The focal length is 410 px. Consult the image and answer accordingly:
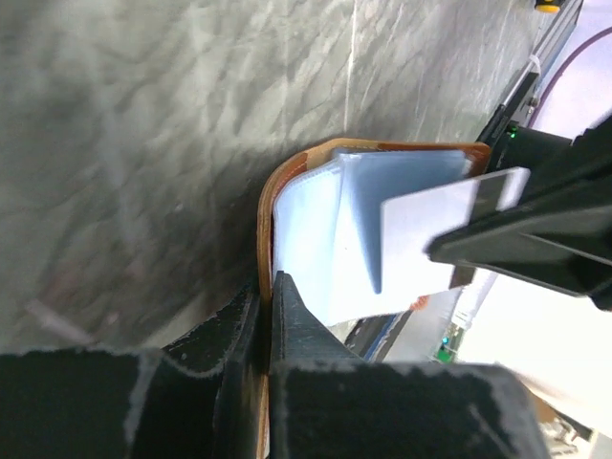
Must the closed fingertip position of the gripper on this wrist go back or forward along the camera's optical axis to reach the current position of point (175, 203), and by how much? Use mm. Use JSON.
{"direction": "back", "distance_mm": 31}

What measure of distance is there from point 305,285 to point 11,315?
110mm

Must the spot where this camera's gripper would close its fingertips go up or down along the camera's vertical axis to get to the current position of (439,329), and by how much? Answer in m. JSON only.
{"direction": "down", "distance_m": 0.151}

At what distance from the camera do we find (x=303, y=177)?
6.12 inches

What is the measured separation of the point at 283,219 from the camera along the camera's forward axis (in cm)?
15.0

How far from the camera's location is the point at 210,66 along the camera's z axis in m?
0.109

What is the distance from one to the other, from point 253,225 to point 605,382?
6.650ft

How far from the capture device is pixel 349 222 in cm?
18.0

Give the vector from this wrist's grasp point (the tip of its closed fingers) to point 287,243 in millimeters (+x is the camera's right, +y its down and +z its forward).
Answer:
(5, -13, 10)

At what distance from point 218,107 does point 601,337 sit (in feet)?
5.468

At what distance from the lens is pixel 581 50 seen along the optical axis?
592mm

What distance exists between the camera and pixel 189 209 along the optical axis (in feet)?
0.404

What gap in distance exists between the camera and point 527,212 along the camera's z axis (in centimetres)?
16.5

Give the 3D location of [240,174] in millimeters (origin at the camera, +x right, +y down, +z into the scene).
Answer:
(-22, -18, 136)

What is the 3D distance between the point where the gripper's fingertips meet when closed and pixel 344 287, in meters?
0.056

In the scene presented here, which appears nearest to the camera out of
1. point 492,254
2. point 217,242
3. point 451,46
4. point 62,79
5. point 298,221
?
point 62,79

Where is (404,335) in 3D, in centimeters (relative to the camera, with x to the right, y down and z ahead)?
(11.0, 11.8, 46.4)

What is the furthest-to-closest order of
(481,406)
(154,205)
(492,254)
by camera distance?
(492,254) → (154,205) → (481,406)

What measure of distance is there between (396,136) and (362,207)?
0.232ft

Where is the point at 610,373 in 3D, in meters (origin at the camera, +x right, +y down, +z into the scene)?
(1.136, 0.537, 1.570)

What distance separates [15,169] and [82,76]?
0.023 metres

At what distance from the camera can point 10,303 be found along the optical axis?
3.50 inches

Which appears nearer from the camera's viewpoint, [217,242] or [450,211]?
[217,242]

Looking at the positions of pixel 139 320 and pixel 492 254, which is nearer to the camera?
pixel 139 320

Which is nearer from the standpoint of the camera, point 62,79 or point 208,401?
point 208,401

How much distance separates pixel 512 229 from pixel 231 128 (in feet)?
0.383

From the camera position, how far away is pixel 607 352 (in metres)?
1.457
